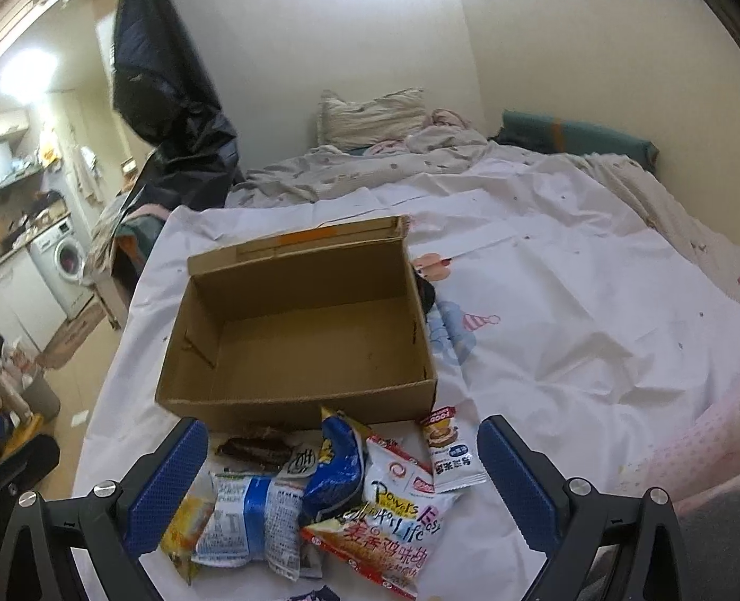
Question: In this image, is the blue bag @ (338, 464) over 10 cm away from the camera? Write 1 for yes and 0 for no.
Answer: 1

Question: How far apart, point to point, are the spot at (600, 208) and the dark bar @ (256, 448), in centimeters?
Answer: Roughly 79.5 cm.

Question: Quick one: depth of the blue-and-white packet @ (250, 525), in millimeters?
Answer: Roughly 200 mm.

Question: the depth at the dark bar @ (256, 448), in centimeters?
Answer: Roughly 30.1 cm from the viewpoint.

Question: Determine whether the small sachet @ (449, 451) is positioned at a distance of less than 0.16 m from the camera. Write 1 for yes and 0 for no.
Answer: 0

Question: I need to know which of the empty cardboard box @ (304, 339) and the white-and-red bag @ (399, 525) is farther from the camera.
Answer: The empty cardboard box is the more distant one.

